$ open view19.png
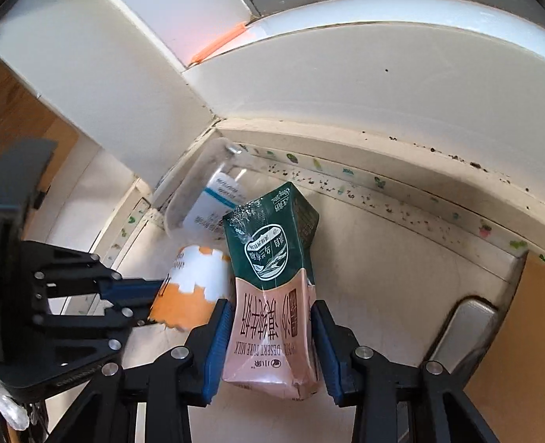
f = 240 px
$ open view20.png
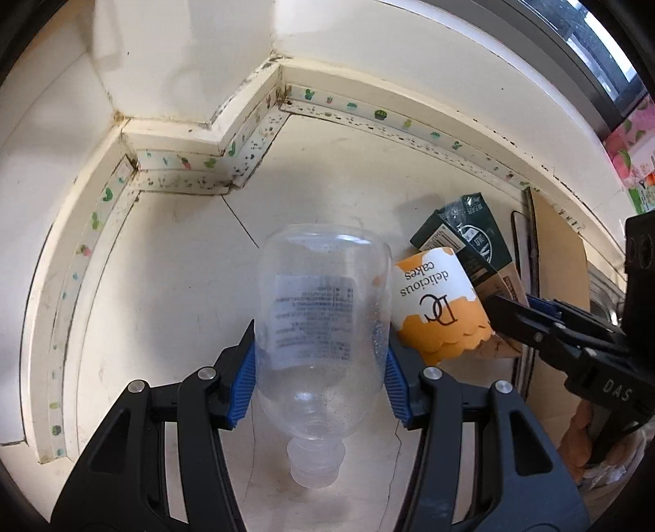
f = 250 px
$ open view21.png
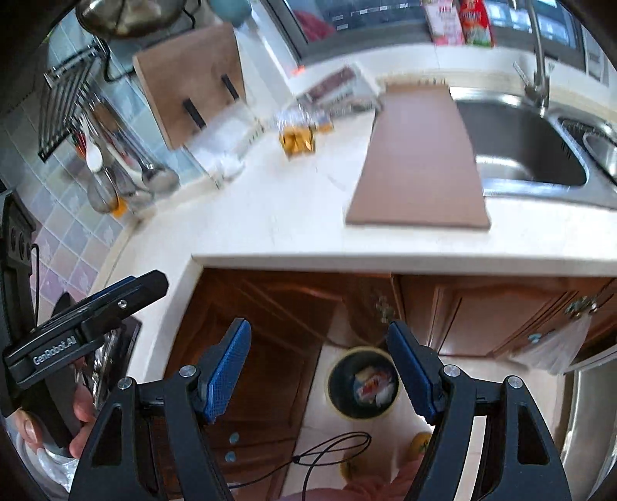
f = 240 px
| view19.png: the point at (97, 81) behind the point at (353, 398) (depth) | 104 millimetres |
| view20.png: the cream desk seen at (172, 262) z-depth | 148 millimetres |
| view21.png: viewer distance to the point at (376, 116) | 433 millimetres |
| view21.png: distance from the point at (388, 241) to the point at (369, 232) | 27 millimetres |
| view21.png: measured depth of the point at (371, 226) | 290 millimetres |
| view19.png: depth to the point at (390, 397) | 49 millimetres |
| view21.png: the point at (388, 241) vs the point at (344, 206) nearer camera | the point at (388, 241) |
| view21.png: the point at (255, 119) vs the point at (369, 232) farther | the point at (255, 119) |
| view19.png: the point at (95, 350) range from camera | 103 millimetres |
